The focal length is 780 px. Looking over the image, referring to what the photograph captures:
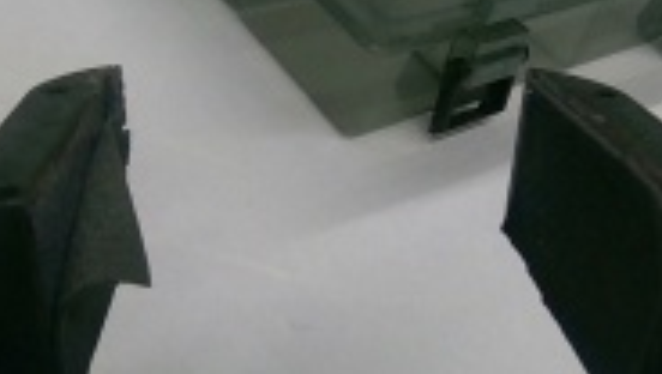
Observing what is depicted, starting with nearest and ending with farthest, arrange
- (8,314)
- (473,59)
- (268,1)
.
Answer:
(8,314) < (473,59) < (268,1)

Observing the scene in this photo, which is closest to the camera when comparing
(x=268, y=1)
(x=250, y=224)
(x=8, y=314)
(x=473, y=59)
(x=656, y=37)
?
(x=8, y=314)

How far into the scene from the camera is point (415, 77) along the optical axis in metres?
0.215

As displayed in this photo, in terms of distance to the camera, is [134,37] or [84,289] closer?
[84,289]

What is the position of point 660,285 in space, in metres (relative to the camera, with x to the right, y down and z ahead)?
(0.034, 0.010, 0.082)

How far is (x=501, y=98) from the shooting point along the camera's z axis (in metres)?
0.233

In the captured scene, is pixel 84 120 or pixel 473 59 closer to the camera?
pixel 84 120

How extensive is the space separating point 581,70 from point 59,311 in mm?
229

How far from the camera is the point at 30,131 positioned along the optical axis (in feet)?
0.294

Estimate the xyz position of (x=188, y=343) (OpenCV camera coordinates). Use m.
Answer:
(-0.030, 0.033, 0.163)

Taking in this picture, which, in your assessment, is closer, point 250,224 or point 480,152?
point 250,224

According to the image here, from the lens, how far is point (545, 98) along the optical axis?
0.337 feet

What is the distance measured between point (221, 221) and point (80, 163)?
3.86 inches

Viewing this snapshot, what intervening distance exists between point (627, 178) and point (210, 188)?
125 millimetres

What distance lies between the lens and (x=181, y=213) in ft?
0.610

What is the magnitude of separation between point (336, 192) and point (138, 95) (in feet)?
0.200

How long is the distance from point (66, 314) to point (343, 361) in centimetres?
9.5

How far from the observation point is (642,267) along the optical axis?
0.084 meters

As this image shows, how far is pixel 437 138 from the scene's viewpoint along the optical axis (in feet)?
0.749

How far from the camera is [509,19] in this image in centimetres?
21.7

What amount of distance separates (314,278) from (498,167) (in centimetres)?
7.2

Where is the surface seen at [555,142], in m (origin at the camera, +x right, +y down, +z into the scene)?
(0.028, -0.006, 0.100)

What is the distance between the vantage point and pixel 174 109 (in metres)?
0.211
